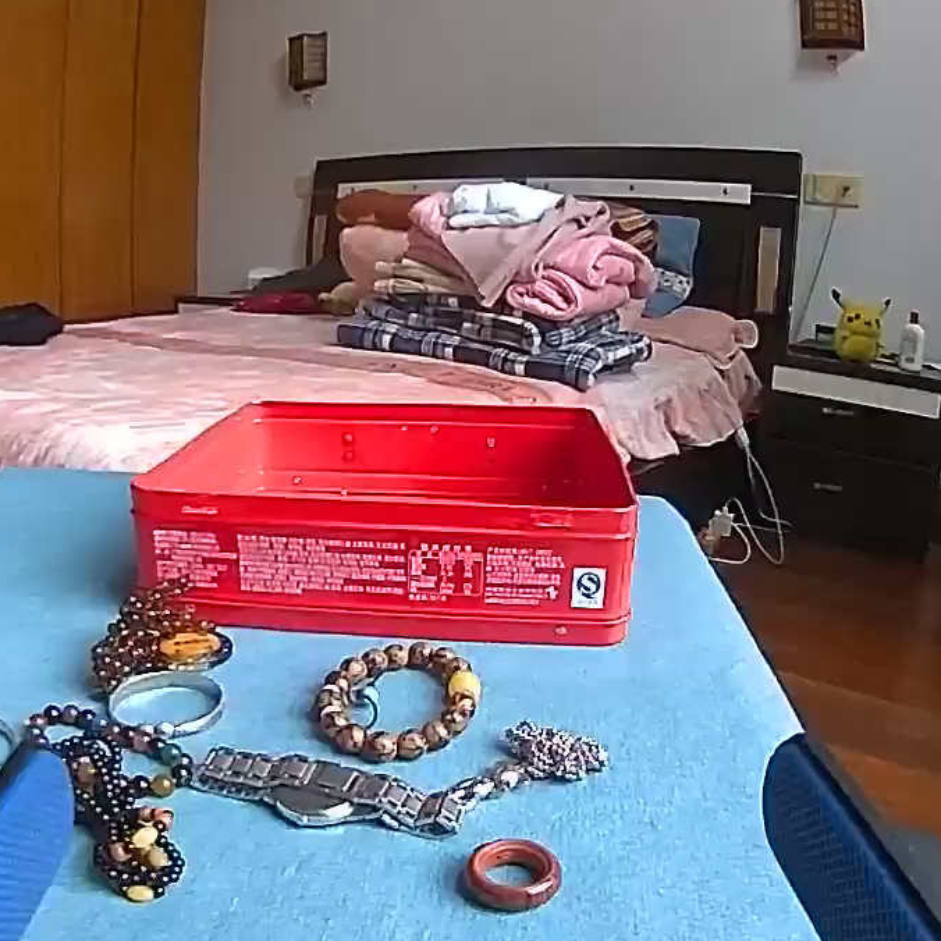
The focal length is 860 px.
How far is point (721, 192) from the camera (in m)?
2.349
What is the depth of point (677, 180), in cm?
243.7
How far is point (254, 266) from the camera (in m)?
3.750
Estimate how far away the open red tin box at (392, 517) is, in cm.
40.5
